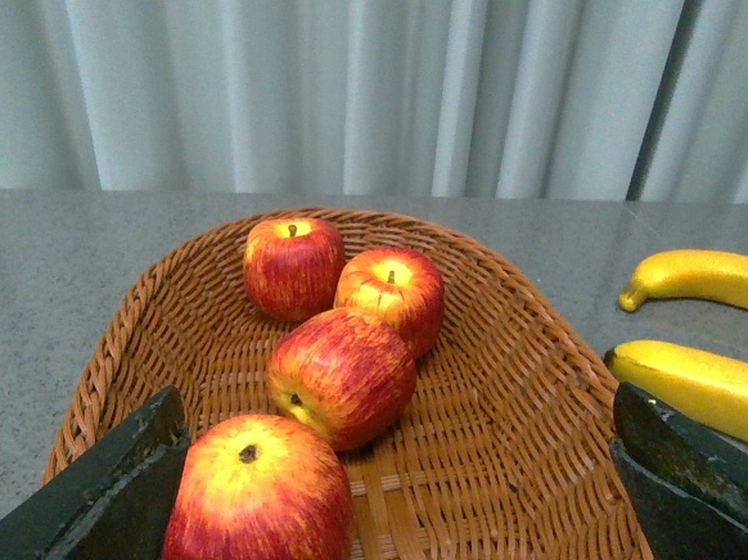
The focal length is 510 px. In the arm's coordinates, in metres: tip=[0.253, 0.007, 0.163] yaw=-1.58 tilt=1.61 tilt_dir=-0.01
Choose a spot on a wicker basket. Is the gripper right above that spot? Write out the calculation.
Wicker basket: at (490, 484)
Going straight down, the gripper lands: below the image
Gap right in the image ≈ 0.068 m
Gap up in the image ≈ 0.096 m
Image right, in the arm's axes = (cos(yaw), sin(yaw)) = (cos(-1.58), sin(-1.58)) = (-0.009, -1.000)
Image up, in the arm's axes = (-sin(yaw), cos(yaw)) = (1.000, -0.009)
Move = gap right × image right + gap up × image up = 0.068 × (-0.009, -1.000) + 0.096 × (1.000, -0.009) = (0.095, -0.069) m
New position = tip + move = (0.253, 0.007) + (0.095, -0.069) = (0.348, -0.062) m
Length of the move = √(0.095² + (-0.069)²) = 0.117 m
Lined up (within 0.02 m)? 0.117 ≥ 0.02, so no
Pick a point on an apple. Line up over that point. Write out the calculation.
Apple: at (341, 373)
Going straight down, the gripper lands: below the image
Gap right in the image ≈ -0.007 m
Gap up in the image ≈ 0.108 m
Image right, in the arm's axes = (cos(yaw), sin(yaw)) = (cos(-1.58), sin(-1.58)) = (-0.009, -1.000)
Image up, in the arm's axes = (-sin(yaw), cos(yaw)) = (1.000, -0.009)
Move = gap right × image right + gap up × image up = -0.007 × (-0.009, -1.000) + 0.108 × (1.000, -0.009) = (0.108, 0.006) m
New position = tip + move = (0.253, 0.007) + (0.108, 0.006) = (0.361, 0.013) m
Length of the move = √(0.108² + 0.006²) = 0.108 m
Lined up before moving (within 0.02 m)? 0.108 ≥ 0.02, so no
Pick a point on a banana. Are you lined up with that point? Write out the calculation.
Banana: at (684, 272)
Going straight down, the gripper lands: below the image
Gap right in the image ≈ 0.272 m
Gap up in the image ≈ 0.290 m
Image right, in the arm's axes = (cos(yaw), sin(yaw)) = (cos(-1.58), sin(-1.58)) = (-0.009, -1.000)
Image up, in the arm's axes = (-sin(yaw), cos(yaw)) = (1.000, -0.009)
Move = gap right × image right + gap up × image up = 0.272 × (-0.009, -1.000) + 0.290 × (1.000, -0.009) = (0.288, -0.275) m
New position = tip + move = (0.253, 0.007) + (0.288, -0.275) = (0.541, -0.268) m
Length of the move = √(0.288² + (-0.275)²) = 0.398 m
Lined up (within 0.02 m)? 0.398 ≥ 0.02, so no
